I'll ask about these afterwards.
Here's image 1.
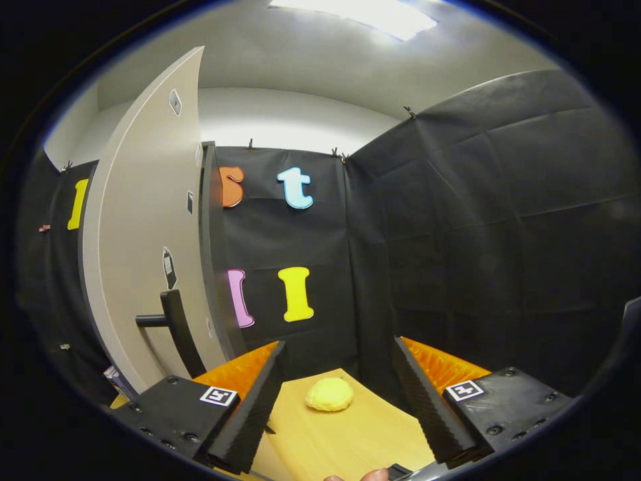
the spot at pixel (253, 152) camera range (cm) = 103.1
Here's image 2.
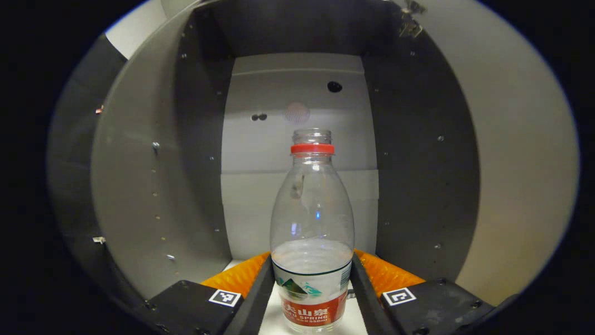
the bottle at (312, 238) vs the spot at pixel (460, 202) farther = spot at pixel (460, 202)
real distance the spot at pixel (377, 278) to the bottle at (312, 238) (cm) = 5.2
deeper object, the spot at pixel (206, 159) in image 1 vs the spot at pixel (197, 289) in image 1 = spot at pixel (206, 159) in image 1
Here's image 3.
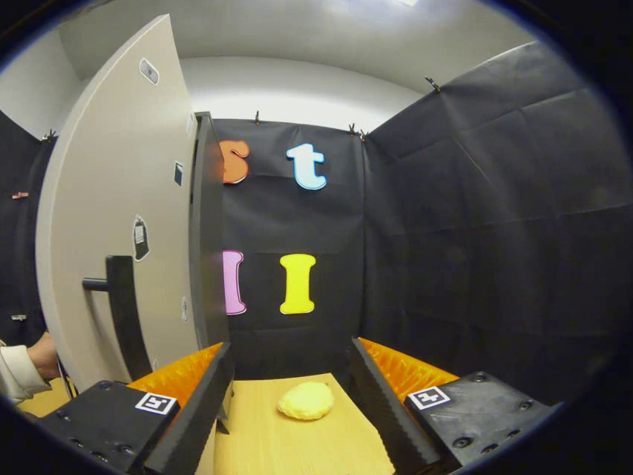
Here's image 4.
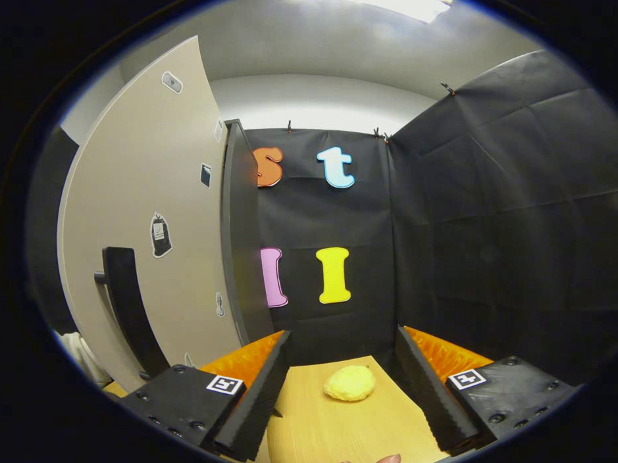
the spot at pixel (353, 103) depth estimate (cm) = 117.1
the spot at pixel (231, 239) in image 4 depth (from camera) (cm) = 40.5
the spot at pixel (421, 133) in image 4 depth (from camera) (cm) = 75.5
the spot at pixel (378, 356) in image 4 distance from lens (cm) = 96.3
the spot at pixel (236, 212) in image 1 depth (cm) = 95.5
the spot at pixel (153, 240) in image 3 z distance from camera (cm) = 23.9
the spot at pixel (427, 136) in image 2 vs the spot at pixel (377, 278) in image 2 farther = spot at pixel (427, 136) in image 2
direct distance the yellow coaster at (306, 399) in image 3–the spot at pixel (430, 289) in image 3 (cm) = 56.5
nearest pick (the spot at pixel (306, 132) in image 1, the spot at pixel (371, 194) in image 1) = spot at pixel (371, 194) in image 1
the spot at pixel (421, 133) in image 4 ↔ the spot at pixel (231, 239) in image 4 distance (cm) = 90.1
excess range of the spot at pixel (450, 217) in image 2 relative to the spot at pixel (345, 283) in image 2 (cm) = 4.5
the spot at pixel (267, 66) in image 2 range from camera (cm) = 39.8
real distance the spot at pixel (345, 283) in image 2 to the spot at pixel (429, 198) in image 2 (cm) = 18.1
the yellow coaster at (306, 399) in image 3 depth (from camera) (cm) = 50.0
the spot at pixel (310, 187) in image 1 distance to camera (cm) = 114.6
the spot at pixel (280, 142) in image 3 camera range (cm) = 105.3
